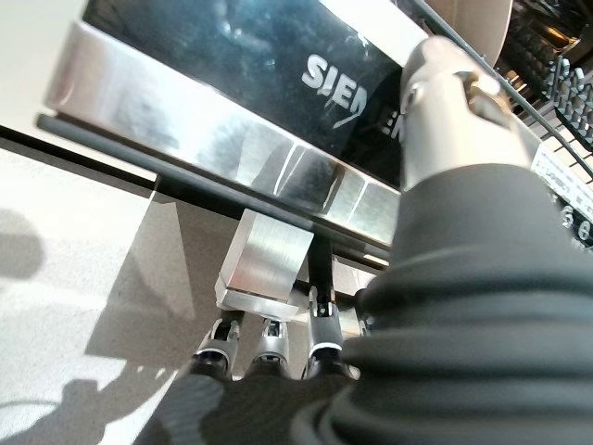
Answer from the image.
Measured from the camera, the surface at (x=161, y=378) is 48.5 cm away.
